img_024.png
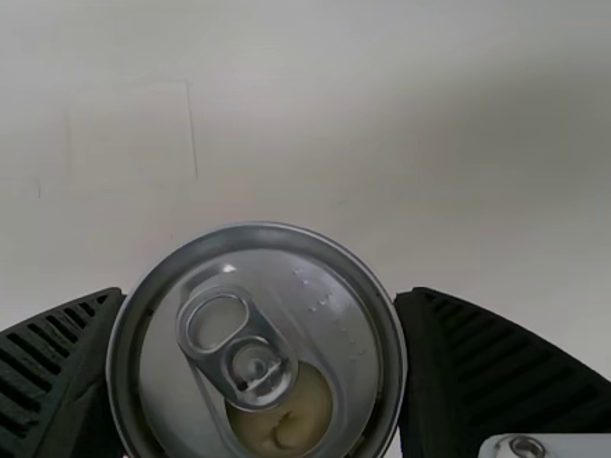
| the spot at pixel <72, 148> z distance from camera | 0.270m |
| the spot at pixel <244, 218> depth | 0.266m |
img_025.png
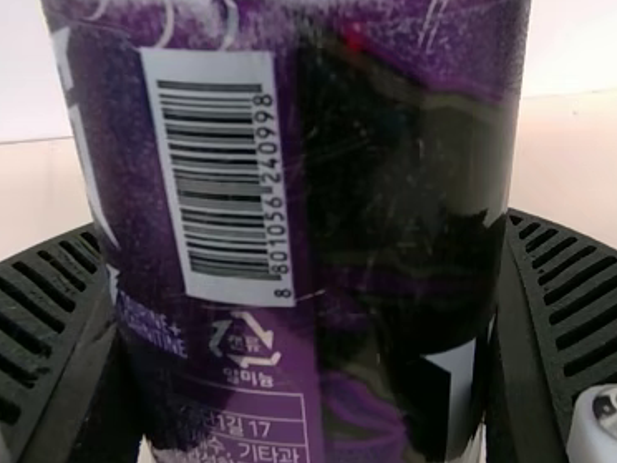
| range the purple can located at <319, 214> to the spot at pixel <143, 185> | 0.019m |
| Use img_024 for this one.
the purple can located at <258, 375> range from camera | 0.099m |
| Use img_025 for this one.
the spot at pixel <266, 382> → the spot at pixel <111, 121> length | 0.035m |
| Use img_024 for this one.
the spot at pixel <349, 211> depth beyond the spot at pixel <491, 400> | 0.183m |
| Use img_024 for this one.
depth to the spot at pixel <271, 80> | 0.282m |
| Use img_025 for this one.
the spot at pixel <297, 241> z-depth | 0.070m |
